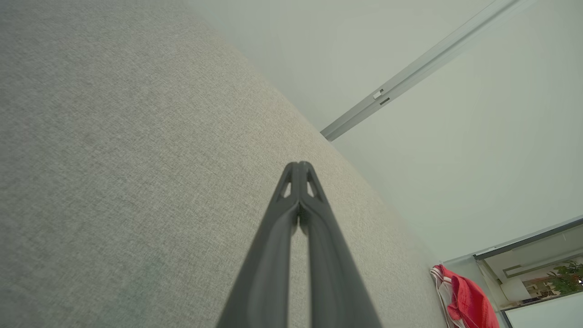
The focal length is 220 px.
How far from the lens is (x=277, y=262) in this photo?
6.1cm

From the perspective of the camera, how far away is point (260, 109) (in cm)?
33.9

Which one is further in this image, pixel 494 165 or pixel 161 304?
pixel 494 165

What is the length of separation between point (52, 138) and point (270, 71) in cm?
66.3

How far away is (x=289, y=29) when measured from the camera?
0.66m

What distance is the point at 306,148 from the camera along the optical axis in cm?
38.1

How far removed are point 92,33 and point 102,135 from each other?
121 millimetres

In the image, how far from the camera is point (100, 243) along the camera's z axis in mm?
134

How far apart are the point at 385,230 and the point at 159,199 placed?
41.5 centimetres

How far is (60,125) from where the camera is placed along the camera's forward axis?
146 millimetres

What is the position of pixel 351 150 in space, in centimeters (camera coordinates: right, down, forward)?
(23.7, -2.8, 88.1)

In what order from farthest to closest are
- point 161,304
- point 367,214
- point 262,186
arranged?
point 367,214 > point 262,186 > point 161,304

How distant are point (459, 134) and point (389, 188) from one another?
33.3cm

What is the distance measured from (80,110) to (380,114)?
79.1 cm

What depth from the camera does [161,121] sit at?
0.20 m

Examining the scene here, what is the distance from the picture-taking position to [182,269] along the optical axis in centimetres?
15.9

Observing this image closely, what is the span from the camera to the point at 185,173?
19.5 centimetres

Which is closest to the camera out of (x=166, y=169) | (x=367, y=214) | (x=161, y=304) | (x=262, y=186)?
(x=161, y=304)

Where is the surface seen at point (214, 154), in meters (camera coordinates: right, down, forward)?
(-0.079, -0.003, 0.229)

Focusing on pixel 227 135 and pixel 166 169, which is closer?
pixel 166 169

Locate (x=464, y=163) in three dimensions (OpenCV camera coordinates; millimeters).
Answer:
(668, 24, 844)

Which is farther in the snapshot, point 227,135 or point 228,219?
point 227,135

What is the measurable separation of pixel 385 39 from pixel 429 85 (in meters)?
0.21
